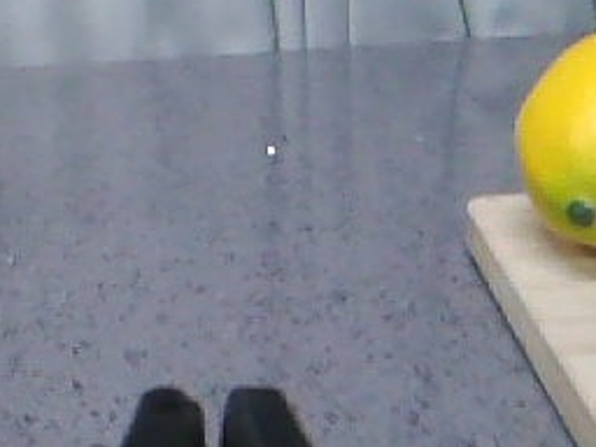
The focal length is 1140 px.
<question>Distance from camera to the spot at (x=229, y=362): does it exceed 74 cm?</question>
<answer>no</answer>
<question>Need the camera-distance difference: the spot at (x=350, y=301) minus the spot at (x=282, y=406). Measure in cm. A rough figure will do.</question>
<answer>29</answer>
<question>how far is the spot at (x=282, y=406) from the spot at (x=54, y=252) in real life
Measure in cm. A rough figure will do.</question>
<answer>35</answer>
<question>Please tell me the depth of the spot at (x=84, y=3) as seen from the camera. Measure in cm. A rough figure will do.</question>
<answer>72</answer>
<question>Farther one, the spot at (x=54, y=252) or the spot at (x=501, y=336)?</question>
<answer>spot at (x=54, y=252)</answer>
